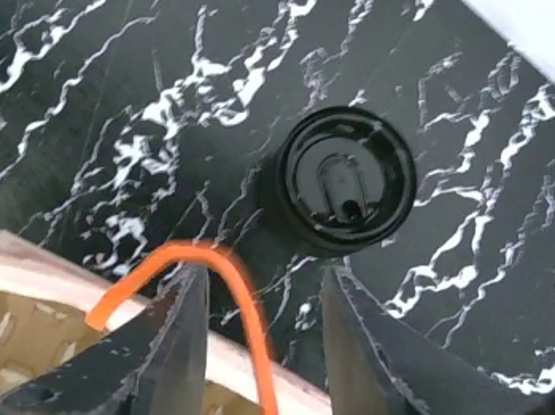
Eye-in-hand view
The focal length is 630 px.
(1) Looking at this photo, would you say the spot at column 551, row 161 is nearer to the camera than the spot at column 128, row 236?
Solution: no
(2) Depth estimate for the spot at column 512, row 31, please. In mm, please. Roughly is fine. Reply in plain English.
Solution: The estimated depth of the spot at column 512, row 31 from the camera is 508 mm.
(3) Estimate how far from the lens the spot at column 296, row 242 is. In mm, please. Roughly is fine. Reply in plain English.
Solution: The image puts the spot at column 296, row 242 at a depth of 455 mm.
(4) Report the depth value at the spot at column 217, row 239. In mm, please. Roughly is fine. Reply in plain English.
Solution: Relative to the camera, the spot at column 217, row 239 sits at a depth of 441 mm.
(5) Check whether the distance from the camera to the spot at column 501, row 115 is below 1000 mm.
Solution: yes
(6) What distance separates the spot at column 70, row 18 from the camera in mm? Roughly is fine. Reply in plain English.
Solution: Relative to the camera, the spot at column 70, row 18 sits at a depth of 434 mm.
